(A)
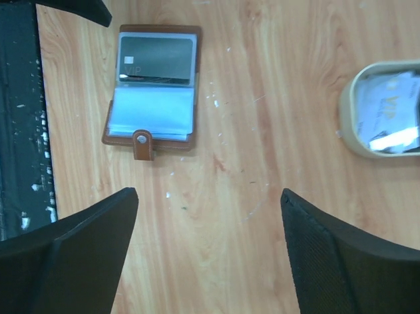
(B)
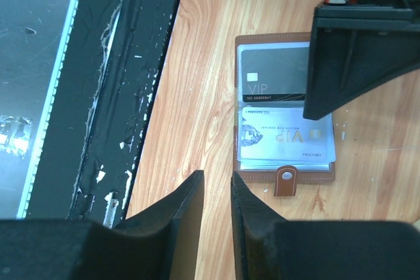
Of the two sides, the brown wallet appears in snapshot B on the right.
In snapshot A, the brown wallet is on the left.
